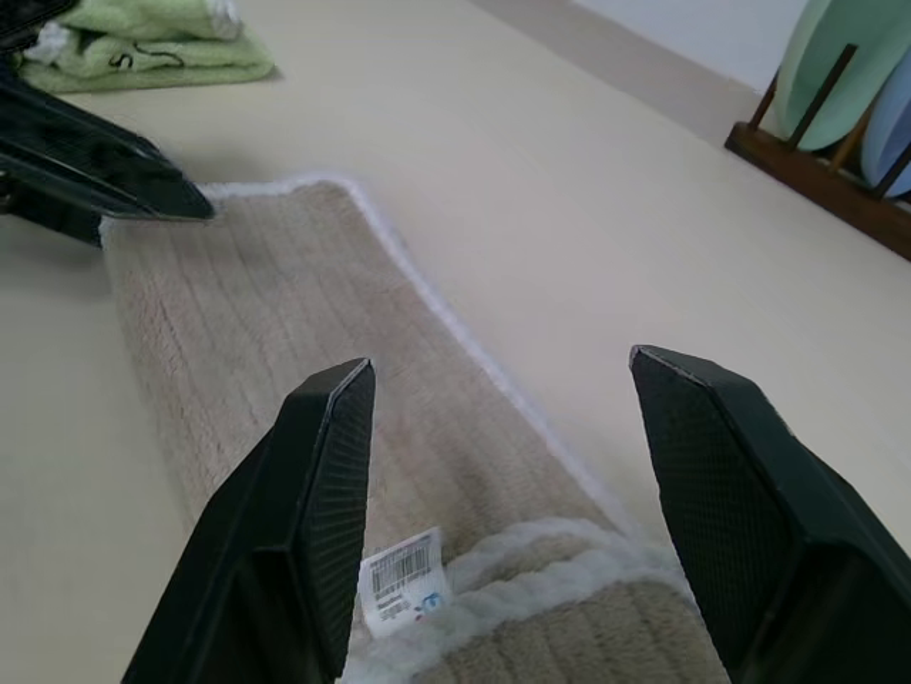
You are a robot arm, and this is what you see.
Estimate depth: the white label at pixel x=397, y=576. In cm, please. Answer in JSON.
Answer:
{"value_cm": 14.8}
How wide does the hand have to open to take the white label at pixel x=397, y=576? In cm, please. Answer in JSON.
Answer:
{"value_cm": 2.3}
